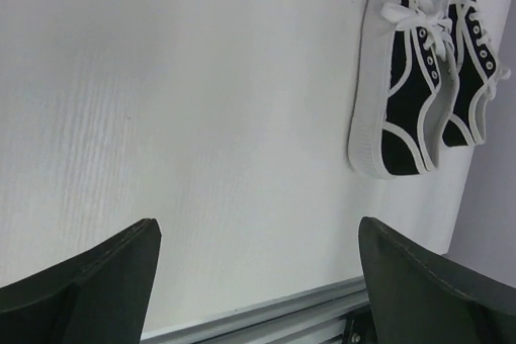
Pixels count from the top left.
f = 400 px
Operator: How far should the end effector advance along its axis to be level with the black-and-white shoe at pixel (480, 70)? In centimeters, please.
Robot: 31.8 centimeters
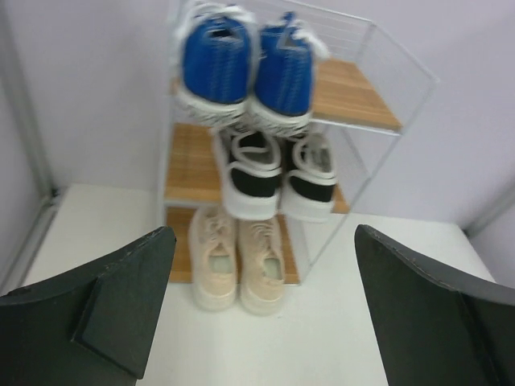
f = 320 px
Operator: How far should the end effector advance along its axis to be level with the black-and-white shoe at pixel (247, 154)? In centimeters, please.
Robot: 22.5 centimeters
